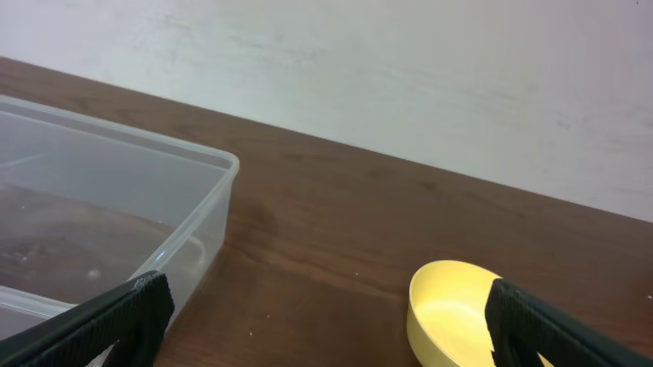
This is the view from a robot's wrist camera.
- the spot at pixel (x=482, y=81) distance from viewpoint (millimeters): 520
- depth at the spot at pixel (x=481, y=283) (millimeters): 311
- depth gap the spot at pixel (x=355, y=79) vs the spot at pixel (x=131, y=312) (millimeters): 468
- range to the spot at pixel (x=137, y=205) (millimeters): 343
